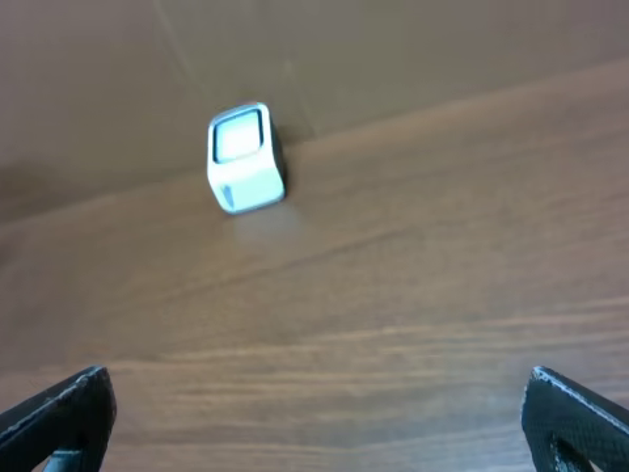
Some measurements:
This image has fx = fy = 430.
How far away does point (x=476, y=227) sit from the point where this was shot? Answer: Point (x=476, y=227) has a depth from the camera of 0.394 metres.
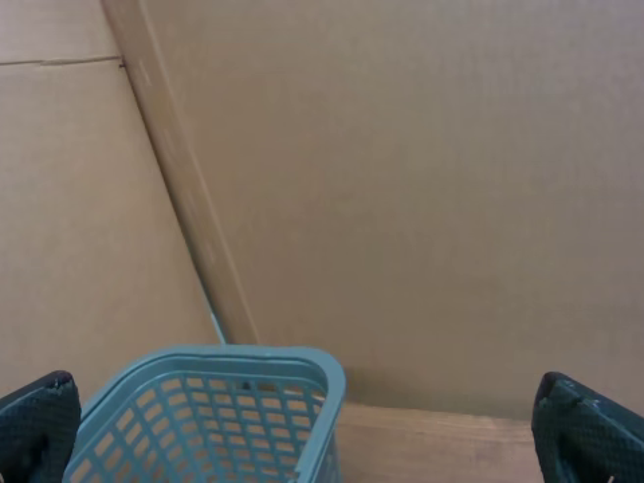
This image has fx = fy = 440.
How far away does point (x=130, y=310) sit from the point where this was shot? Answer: Point (x=130, y=310) has a depth from the camera of 0.693 metres.
